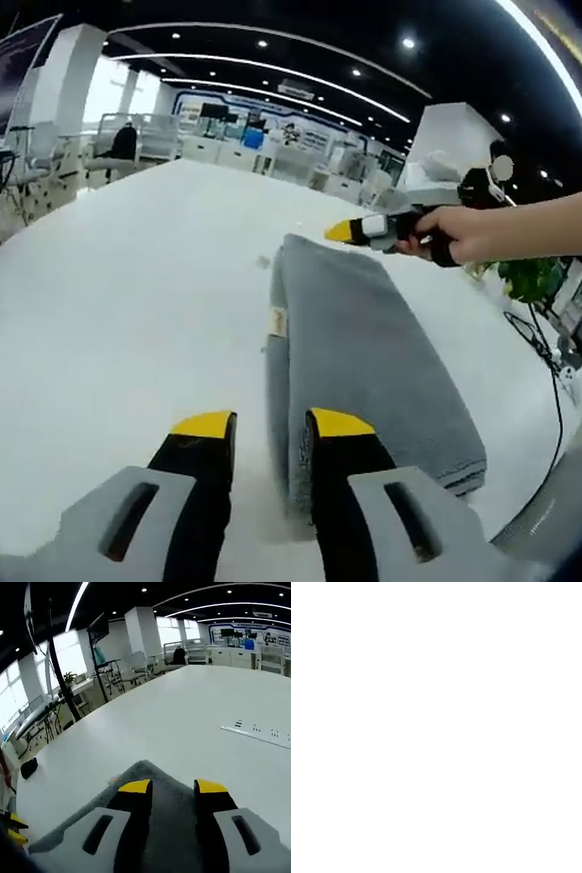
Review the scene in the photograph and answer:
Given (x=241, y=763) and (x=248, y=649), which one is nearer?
(x=241, y=763)

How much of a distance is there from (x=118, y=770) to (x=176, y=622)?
6.669 metres

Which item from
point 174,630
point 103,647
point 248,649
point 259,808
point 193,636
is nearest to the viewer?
point 259,808

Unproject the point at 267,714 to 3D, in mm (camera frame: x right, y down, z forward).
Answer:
(280, -29, 197)

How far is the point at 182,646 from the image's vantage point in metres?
2.219

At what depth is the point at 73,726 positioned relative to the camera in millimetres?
449

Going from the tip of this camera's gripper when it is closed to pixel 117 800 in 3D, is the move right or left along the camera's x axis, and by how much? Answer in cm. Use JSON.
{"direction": "left", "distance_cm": 5.5}

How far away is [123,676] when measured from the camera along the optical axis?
9.179ft

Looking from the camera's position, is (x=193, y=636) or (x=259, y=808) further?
(x=193, y=636)

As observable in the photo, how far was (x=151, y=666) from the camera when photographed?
3326mm

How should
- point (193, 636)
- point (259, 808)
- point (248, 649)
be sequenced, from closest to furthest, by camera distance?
point (259, 808) → point (248, 649) → point (193, 636)

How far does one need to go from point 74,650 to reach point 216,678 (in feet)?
15.388

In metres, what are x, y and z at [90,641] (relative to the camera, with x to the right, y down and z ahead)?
(-0.787, -1.097, 1.305)

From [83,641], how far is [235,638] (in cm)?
588.9

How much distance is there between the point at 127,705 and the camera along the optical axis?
446 millimetres

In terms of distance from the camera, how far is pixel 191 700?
0.352 m

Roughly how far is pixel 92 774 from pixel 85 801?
0.059 m

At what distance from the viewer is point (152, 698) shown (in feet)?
1.434

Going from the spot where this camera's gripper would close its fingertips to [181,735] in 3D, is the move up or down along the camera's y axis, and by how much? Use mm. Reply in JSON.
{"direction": "up", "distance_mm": 36}

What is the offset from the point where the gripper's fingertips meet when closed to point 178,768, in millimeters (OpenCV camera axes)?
(14, 12, 58)

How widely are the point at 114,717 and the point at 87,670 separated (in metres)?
4.449

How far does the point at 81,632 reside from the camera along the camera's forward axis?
3.191 m

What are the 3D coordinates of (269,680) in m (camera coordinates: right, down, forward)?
(0.530, -0.208, 0.331)

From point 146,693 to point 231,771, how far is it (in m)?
0.422

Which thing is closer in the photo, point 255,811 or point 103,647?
point 255,811

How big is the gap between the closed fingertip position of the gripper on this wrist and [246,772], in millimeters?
106

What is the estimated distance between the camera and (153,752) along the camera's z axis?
22.7 centimetres
